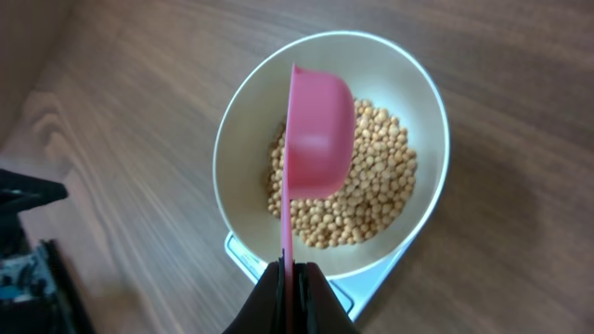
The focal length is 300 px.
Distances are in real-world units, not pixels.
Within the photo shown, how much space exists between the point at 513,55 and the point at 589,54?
46mm

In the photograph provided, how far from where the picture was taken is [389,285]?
0.838ft

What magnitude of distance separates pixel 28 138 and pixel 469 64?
0.840 m

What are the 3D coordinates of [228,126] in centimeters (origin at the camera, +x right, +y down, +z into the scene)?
(-5.3, -3.2, 24.4)

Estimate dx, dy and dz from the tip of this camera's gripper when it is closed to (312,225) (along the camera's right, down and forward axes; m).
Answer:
(0.015, 0.013, 0.146)

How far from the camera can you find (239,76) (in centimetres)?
38.7

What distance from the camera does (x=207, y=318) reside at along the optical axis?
0.339 metres

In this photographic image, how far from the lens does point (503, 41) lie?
250 mm

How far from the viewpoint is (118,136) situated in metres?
0.492

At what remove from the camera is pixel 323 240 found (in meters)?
0.235

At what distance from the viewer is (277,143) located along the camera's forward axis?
0.270 meters

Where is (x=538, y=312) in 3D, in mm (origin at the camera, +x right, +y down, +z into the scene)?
(170, 101, 207)

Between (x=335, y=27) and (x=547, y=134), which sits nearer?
(x=547, y=134)

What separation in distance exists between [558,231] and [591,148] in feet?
0.206

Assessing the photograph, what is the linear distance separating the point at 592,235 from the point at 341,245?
6.65 inches

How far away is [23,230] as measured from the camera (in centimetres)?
58.6

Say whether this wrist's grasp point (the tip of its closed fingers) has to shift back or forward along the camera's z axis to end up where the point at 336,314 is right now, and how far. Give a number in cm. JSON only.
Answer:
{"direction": "back", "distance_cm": 3.3}

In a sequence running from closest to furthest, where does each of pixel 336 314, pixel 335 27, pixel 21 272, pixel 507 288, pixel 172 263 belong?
1. pixel 336 314
2. pixel 507 288
3. pixel 335 27
4. pixel 172 263
5. pixel 21 272

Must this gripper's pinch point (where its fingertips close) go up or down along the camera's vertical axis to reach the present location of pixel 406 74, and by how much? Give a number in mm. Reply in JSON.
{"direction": "up", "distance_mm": 93}

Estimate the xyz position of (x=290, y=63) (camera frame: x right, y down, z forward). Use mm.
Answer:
(-3, -80, 233)

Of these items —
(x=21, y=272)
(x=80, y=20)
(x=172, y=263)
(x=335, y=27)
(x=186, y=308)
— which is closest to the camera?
(x=335, y=27)

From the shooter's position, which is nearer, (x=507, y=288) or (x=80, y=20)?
(x=507, y=288)

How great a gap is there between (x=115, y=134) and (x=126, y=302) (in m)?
0.264

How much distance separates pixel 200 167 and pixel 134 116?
7.21 inches

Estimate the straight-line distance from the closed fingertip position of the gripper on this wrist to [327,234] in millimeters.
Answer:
147

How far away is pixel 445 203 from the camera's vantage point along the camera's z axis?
0.247 metres
